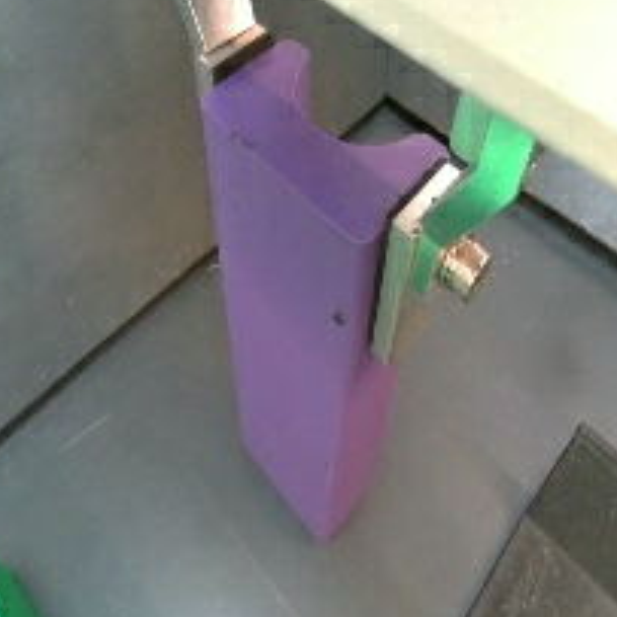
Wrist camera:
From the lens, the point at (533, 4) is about 7cm away.
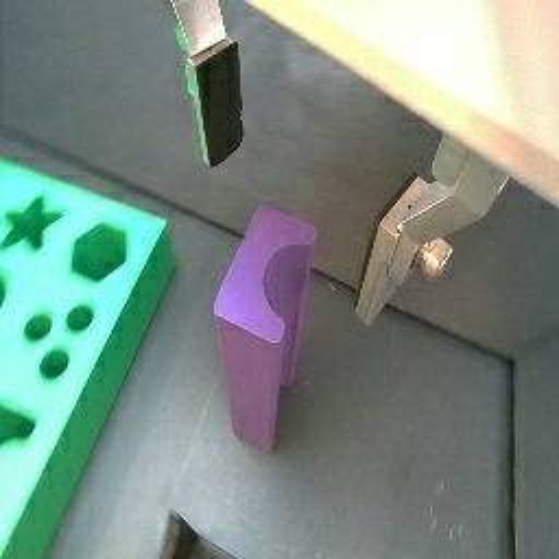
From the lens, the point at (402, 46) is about 7cm away.
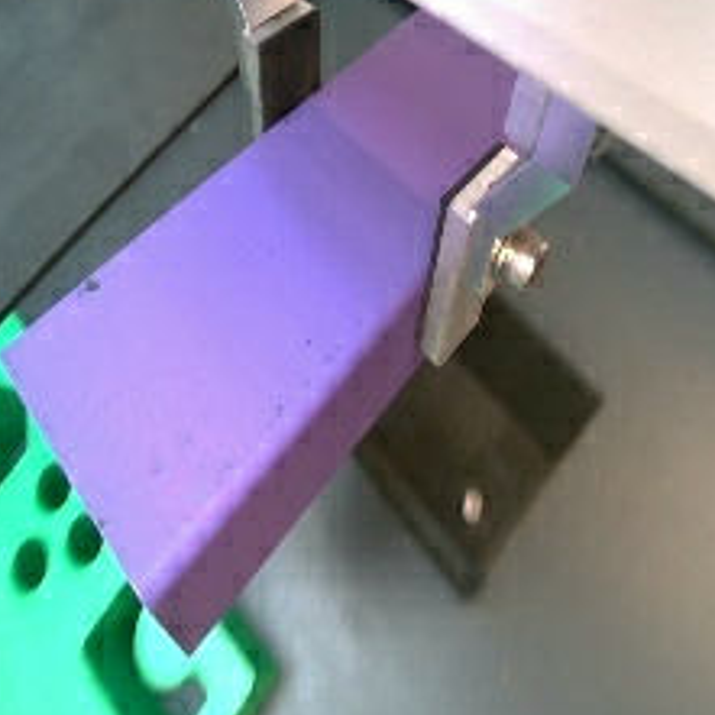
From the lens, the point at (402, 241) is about 14cm away.
